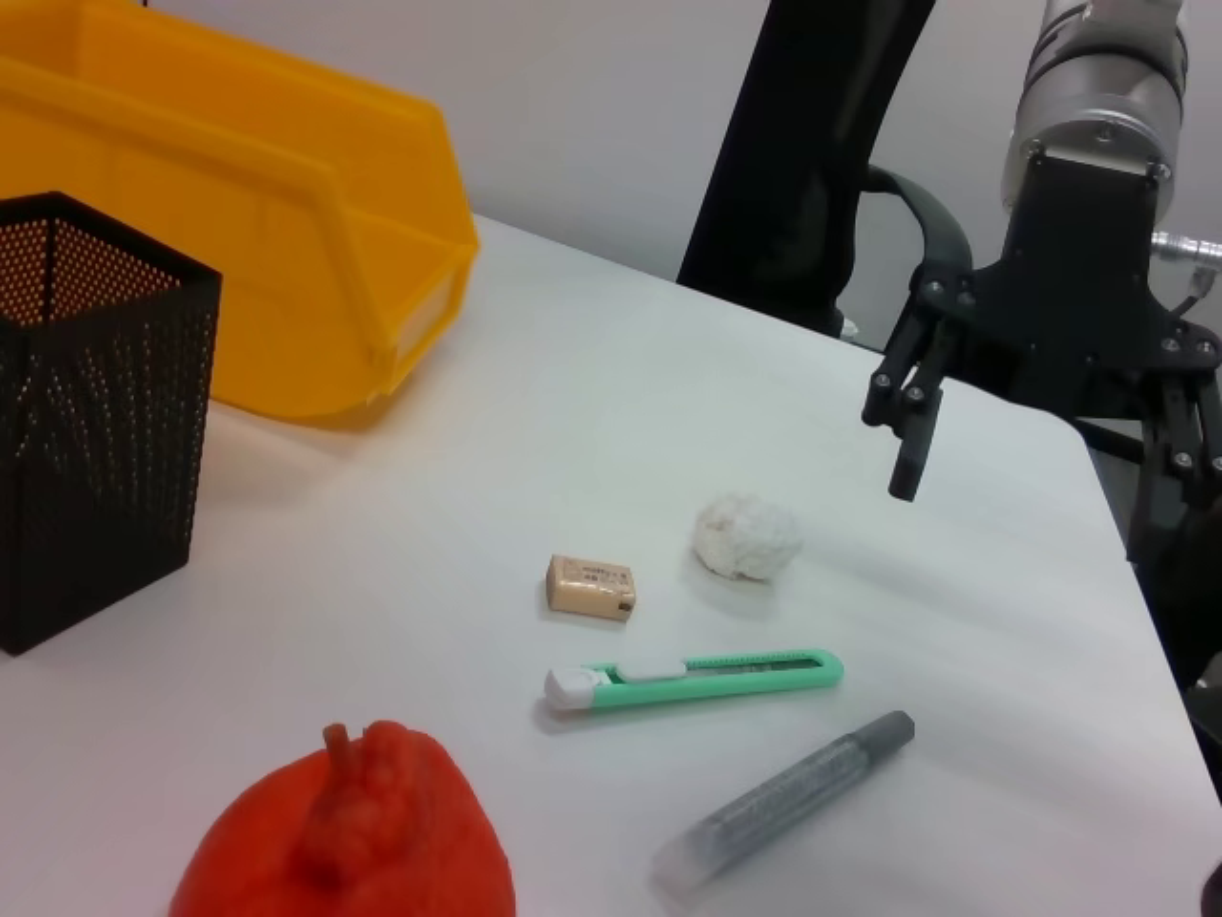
[request] For my lab report, what is the width of the tan eraser near (583, 587)?
[reply] About 2.1 cm
[request] What's the end-to-end length of the tan eraser near (583, 587)?
[reply] About 3.3 cm
[request] Tell me: the pen holder near (107, 316) or the tan eraser near (583, 587), which is nearer the camera?
[reply] The pen holder
